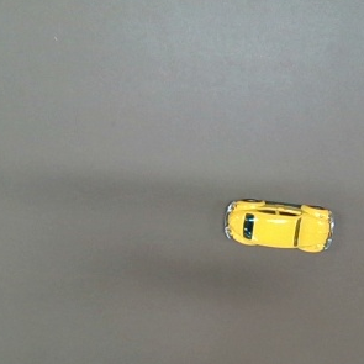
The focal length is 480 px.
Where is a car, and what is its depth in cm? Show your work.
Position in the image: (279, 225)
Opposite edges: (225, 219), (333, 231)
Apparent size = √((333 − 225)² + (231 − 219)²) = 109 px
Physical size ≈ 11.3 cm
Distance = focal length × physical size / apparent size = 480 × 11.3 / 109 = 49.8 cm
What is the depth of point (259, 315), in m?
0.54
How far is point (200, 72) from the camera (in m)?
0.48
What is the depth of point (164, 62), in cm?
47.9
